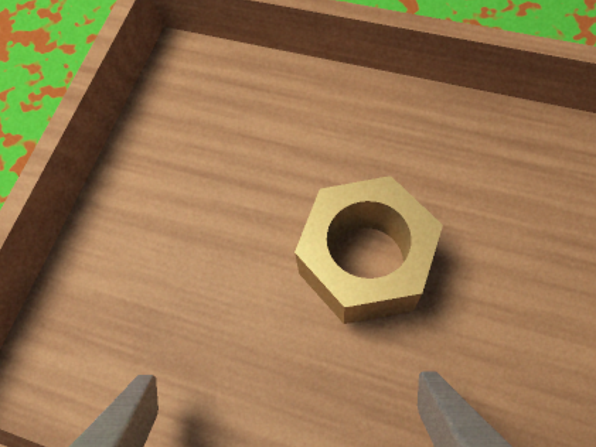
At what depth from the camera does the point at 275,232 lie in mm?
184

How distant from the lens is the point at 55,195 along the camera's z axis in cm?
18.3

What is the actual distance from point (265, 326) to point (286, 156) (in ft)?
0.207

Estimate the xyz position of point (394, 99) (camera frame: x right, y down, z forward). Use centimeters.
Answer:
(3.6, -4.6, 20.3)

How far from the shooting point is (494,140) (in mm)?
193

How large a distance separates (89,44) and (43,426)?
0.154 metres

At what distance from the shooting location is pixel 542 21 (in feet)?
0.711

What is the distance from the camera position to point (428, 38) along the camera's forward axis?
0.188 metres

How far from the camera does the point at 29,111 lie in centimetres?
21.7

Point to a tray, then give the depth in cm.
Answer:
[307, 402], 16.0 cm

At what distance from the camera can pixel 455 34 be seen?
0.184 meters

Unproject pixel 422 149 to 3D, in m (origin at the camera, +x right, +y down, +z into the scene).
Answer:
(0.044, -0.026, 0.193)

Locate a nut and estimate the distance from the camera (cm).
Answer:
[384, 217], 17.1 cm

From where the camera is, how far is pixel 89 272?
183mm
